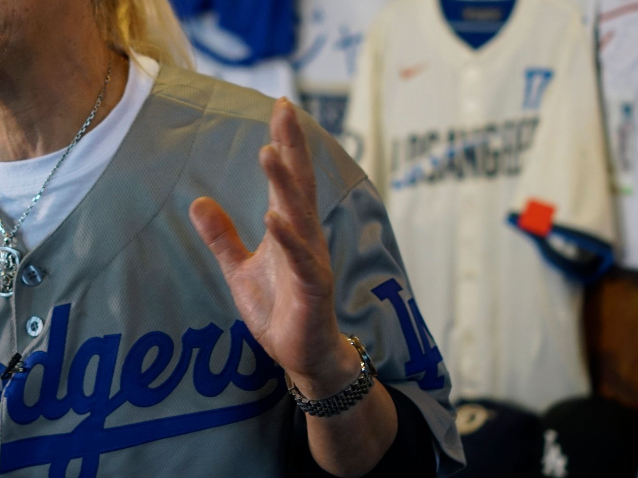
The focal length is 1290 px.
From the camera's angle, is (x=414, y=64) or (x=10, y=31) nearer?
(x=10, y=31)

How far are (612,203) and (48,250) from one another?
1.58 m

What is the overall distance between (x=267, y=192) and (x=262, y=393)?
0.68 feet

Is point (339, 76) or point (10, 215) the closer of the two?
point (10, 215)

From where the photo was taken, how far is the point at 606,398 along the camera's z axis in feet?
8.71

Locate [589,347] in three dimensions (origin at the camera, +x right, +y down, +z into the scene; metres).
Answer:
(0.55, 0.22, 2.82)

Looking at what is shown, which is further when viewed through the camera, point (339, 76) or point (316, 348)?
point (339, 76)

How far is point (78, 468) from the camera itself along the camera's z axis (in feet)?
4.30

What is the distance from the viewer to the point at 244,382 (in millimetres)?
1333

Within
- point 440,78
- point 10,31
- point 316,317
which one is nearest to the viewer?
point 316,317

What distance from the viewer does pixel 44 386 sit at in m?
1.32

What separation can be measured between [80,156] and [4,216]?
0.36 ft

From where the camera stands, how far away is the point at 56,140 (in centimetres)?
139

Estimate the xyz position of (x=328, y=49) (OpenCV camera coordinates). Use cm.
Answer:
(2, -47, 321)

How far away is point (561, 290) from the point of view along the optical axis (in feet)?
9.03

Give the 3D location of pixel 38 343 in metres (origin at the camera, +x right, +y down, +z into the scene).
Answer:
(-0.29, 0.11, 1.32)

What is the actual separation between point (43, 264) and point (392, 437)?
0.40m

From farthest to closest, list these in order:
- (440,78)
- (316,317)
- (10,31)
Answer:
(440,78)
(10,31)
(316,317)

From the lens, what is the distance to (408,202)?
2938 millimetres

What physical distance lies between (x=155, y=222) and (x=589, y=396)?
5.01 ft

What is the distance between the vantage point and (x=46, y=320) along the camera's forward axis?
4.35ft

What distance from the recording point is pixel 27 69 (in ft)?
4.40

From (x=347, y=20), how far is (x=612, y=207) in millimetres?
840
